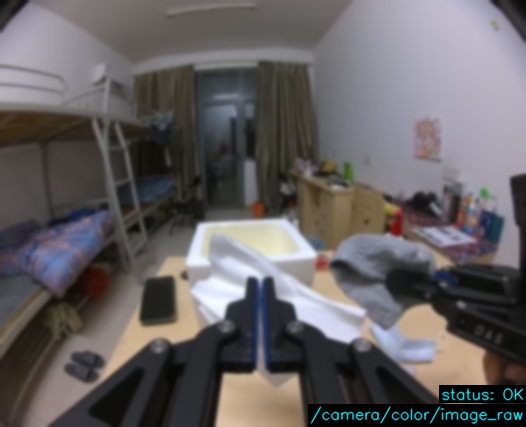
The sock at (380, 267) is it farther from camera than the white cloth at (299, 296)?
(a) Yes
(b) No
(a)

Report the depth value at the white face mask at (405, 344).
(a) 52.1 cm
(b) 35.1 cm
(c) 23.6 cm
(c)

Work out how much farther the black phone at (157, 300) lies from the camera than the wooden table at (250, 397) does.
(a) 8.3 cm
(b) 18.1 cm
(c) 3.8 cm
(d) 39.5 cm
(b)

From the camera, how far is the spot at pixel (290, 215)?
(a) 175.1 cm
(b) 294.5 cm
(b)

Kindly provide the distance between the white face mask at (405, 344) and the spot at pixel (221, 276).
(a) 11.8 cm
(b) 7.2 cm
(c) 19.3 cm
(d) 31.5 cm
(d)

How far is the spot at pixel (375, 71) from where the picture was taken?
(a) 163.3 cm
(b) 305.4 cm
(a)

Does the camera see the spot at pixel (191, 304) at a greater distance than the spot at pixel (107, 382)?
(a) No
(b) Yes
(b)

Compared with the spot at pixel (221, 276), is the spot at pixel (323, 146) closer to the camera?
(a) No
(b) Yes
(a)

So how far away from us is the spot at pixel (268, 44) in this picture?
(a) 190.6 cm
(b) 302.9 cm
(b)

